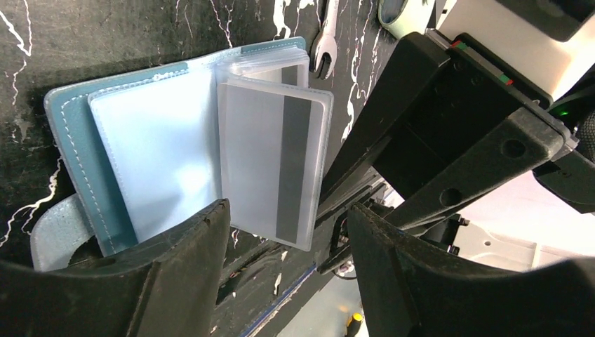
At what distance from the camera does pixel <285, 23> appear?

0.195 m

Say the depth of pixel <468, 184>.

0.133 m

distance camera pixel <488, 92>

0.130 m

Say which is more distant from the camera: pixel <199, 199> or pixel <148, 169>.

pixel <199, 199>

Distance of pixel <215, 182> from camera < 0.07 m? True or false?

false

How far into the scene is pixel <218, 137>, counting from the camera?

0.158 m

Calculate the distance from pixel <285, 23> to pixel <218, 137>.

0.093 m

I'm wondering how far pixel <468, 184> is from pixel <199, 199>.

0.129 m

